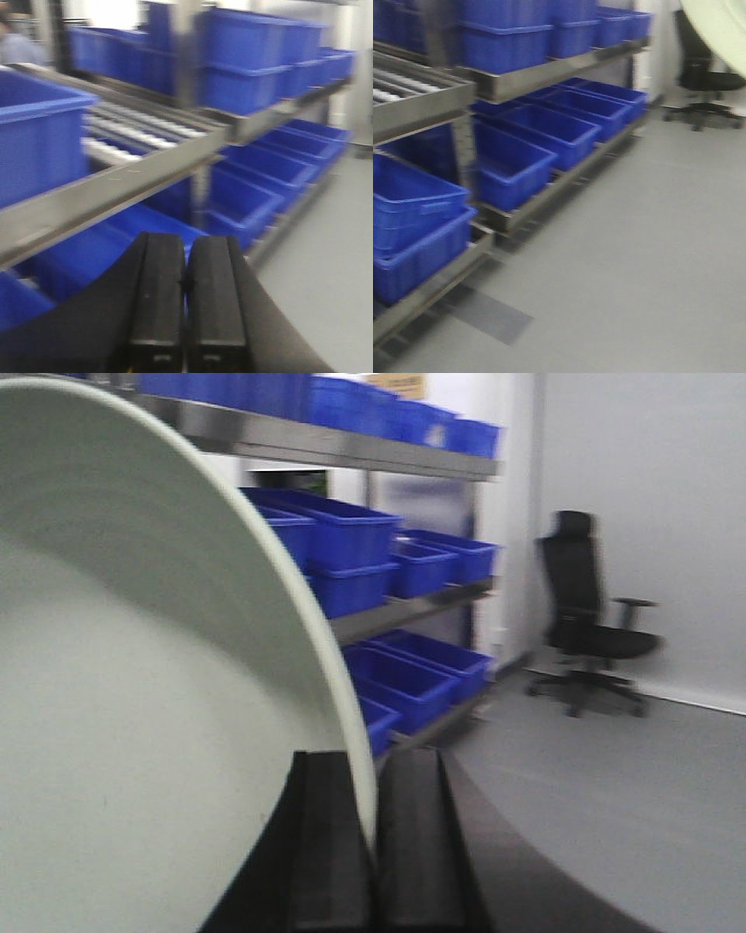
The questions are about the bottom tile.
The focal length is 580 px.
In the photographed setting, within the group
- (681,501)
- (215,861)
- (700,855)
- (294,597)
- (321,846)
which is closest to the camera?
(321,846)

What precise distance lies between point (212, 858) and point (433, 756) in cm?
7.2

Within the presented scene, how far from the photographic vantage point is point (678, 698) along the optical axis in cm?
313.3

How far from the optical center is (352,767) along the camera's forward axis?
0.101 metres

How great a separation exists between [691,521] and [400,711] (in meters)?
1.939

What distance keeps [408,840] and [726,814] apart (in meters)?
2.462

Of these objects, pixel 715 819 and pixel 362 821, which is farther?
pixel 715 819

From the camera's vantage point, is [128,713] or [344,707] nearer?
[344,707]

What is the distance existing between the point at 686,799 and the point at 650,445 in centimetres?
180.9

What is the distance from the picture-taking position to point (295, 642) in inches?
4.95

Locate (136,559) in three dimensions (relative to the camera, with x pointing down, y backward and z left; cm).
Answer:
(-1.9, -15.1, 6.1)

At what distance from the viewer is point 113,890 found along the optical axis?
0.517 ft

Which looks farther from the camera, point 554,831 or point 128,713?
point 554,831

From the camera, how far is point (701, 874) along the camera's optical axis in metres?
1.778

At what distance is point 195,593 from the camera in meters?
0.144

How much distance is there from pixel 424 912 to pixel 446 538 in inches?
89.91

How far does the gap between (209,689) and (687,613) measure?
336.0 centimetres

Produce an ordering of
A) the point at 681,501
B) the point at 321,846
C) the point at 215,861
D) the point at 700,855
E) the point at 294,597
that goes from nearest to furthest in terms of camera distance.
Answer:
the point at 321,846
the point at 294,597
the point at 215,861
the point at 700,855
the point at 681,501

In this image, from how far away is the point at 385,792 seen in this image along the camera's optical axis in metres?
0.099

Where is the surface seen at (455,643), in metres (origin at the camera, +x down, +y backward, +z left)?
(0.047, -2.951, -0.424)

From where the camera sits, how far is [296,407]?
1152 millimetres

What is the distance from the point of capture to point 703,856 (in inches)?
73.51

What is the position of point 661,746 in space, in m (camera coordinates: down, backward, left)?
(0.513, -2.638, -1.312)
